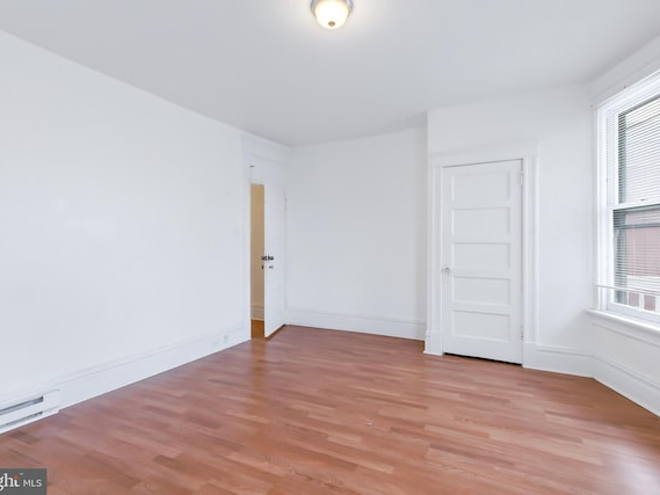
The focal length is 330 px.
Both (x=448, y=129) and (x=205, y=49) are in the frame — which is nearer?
(x=205, y=49)

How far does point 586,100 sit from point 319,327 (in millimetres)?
4208

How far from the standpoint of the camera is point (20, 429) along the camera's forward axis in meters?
2.37

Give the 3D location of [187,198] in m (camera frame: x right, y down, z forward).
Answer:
(-1.58, -0.54, 3.73)

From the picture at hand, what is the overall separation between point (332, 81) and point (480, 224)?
2.15 m

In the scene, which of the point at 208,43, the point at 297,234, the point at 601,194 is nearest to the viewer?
the point at 208,43

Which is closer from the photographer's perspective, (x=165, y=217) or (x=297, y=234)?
(x=165, y=217)

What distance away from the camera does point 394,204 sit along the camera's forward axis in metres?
4.59

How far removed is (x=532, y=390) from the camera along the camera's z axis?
9.38 feet

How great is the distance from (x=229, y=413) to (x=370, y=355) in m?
1.80

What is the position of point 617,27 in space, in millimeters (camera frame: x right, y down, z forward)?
(2032, -1556, 2296)

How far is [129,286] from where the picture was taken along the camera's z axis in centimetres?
316

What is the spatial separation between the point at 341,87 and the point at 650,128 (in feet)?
8.54

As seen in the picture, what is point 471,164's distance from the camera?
3.63 metres

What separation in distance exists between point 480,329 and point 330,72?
3.03m

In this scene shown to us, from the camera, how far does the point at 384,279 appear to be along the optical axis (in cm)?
465

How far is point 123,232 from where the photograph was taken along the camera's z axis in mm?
3122

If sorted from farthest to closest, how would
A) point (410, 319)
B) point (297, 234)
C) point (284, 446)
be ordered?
point (297, 234) > point (410, 319) > point (284, 446)

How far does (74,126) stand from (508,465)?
3.94 m

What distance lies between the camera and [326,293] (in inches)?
200

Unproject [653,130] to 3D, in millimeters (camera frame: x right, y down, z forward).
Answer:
(2580, -934, 2584)

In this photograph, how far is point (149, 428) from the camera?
7.72 ft

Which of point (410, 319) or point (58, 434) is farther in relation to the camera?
point (410, 319)
